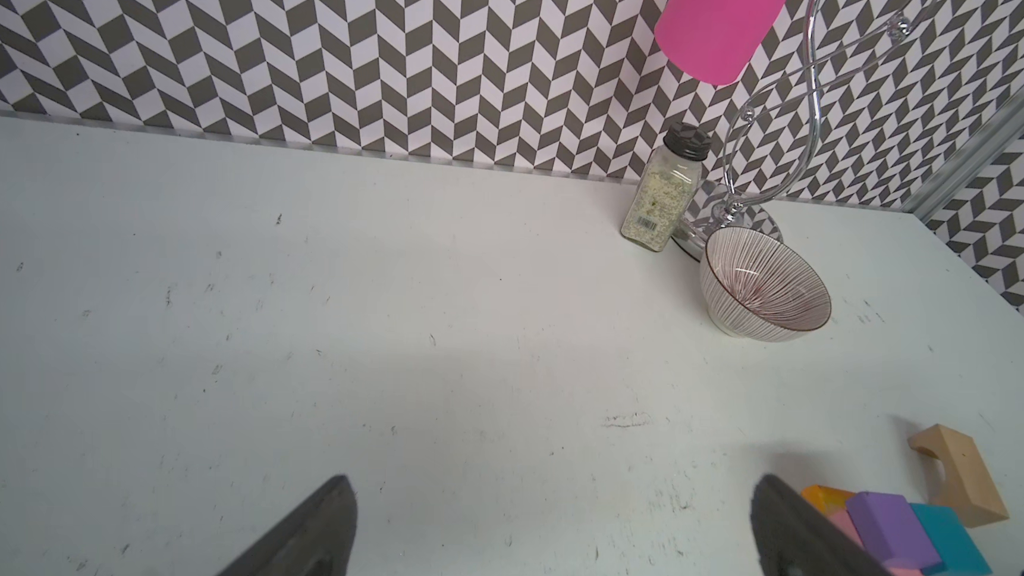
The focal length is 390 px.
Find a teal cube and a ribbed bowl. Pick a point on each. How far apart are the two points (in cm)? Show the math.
Teal cube: pixel (963, 565), depth ≈ 20.3 cm
Ribbed bowl: pixel (769, 297), depth ≈ 39.1 cm
Difference across the image ≈ 11.7 cm
Depth difference = 39.1 - 20.3 = 18.8 cm
Straight-line distance = sqrt(difference across the image^2 + depth difference^2) = sqrt(11.7^2 + 18.8^2) = 22.1 cm
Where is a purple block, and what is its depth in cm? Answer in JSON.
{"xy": [895, 540], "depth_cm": 20.3}
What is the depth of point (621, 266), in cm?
40.7
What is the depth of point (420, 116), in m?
0.437
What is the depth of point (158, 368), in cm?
24.6
